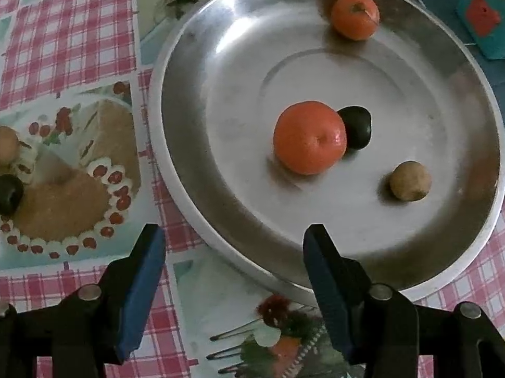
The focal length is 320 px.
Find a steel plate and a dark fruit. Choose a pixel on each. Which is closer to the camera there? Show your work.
Steel plate: pixel (257, 49), depth ≈ 22.0 cm
Dark fruit: pixel (356, 117), depth ≈ 17.8 cm
Compare the depths: 17.8 < 22.0
Closer to the camera: dark fruit
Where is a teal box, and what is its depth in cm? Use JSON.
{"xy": [489, 14], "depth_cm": 20.6}
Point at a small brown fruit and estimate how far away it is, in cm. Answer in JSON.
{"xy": [411, 181], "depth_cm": 16.5}
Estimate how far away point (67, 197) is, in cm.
18.0
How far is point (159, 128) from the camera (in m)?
0.16
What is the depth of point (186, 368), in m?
0.14
